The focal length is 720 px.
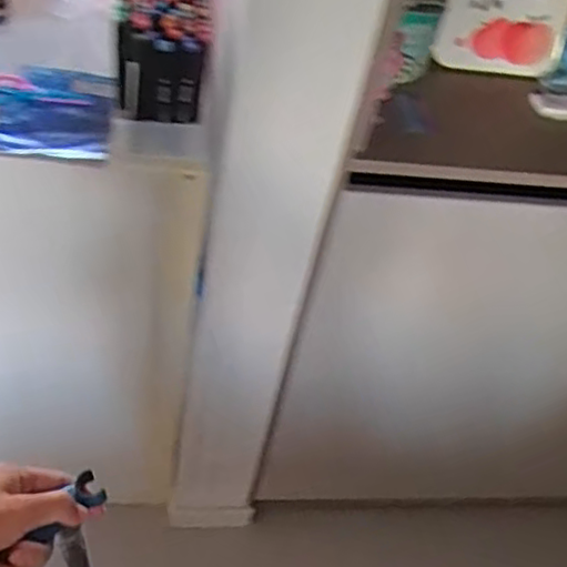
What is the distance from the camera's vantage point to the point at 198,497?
4.350ft

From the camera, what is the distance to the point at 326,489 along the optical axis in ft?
4.45

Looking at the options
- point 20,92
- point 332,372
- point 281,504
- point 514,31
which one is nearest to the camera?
point 20,92

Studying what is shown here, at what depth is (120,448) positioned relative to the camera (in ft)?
4.12

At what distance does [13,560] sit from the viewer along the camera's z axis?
46.3 centimetres

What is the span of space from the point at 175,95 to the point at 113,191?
0.519 ft

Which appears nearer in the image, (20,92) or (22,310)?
(20,92)

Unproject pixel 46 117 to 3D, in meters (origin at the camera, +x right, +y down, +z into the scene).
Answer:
(-0.289, -0.202, 0.862)

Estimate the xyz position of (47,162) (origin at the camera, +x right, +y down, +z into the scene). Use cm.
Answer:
(-27.3, -13.9, 81.9)

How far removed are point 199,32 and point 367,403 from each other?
72.0cm

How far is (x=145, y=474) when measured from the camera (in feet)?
4.24

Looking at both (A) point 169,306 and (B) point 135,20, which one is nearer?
(B) point 135,20

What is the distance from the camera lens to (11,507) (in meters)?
0.45

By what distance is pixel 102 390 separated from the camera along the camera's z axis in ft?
3.88

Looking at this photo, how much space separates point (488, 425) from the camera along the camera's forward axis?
1.31 metres

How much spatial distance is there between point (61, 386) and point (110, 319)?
0.539 feet

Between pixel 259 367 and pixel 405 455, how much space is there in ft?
1.15

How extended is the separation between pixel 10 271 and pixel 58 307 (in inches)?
3.70

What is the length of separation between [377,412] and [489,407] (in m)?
0.20

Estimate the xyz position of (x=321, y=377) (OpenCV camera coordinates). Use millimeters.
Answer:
(62, 156, 1199)

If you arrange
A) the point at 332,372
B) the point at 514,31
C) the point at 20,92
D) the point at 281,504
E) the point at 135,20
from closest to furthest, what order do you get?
the point at 135,20
the point at 20,92
the point at 514,31
the point at 332,372
the point at 281,504

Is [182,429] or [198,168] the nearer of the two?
[198,168]

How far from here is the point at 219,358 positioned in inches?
46.03
